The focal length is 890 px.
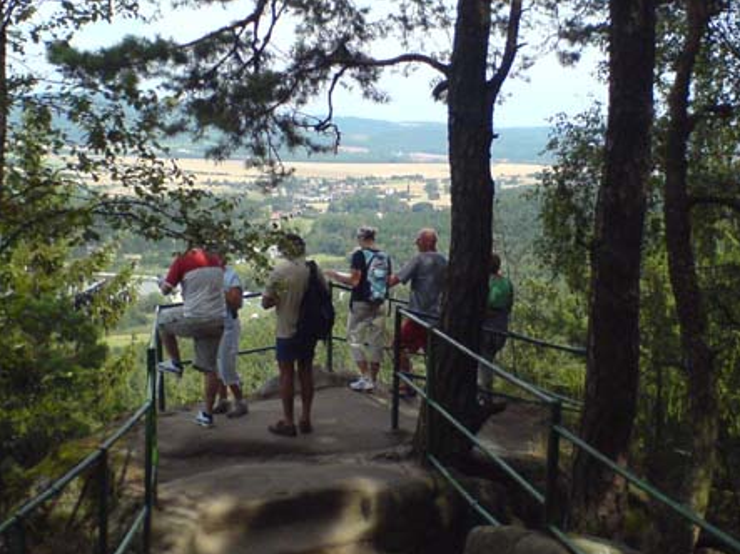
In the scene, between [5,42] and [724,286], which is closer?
[5,42]

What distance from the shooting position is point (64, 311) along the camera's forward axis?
18.3 meters

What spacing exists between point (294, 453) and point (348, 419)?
103 centimetres

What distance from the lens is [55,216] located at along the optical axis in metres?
8.69

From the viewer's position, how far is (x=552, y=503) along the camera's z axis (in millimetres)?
4172

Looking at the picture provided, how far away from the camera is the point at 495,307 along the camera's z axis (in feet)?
28.9

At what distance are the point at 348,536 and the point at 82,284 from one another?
18076 mm

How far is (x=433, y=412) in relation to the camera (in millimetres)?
6569

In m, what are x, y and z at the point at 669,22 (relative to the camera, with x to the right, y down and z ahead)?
(3.92, -3.34, 11.51)

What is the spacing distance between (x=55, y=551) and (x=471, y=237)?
377cm

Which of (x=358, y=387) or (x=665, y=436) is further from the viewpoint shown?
(x=665, y=436)

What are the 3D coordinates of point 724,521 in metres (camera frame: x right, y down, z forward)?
(5.64, 3.89, 14.33)

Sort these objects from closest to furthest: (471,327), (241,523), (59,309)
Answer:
(241,523)
(471,327)
(59,309)

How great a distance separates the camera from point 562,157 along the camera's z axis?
1455 centimetres

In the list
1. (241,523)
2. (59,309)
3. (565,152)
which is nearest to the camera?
(241,523)

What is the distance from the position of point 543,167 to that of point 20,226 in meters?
10.2

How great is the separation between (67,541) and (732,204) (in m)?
6.30

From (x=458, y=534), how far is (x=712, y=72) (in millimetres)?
7711

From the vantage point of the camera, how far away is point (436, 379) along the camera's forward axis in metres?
6.74

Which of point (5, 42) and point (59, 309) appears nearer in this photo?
point (5, 42)

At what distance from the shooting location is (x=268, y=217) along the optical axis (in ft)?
27.7

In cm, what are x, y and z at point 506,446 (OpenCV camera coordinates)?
(125, 154, 818)

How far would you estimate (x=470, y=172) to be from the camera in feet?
22.6
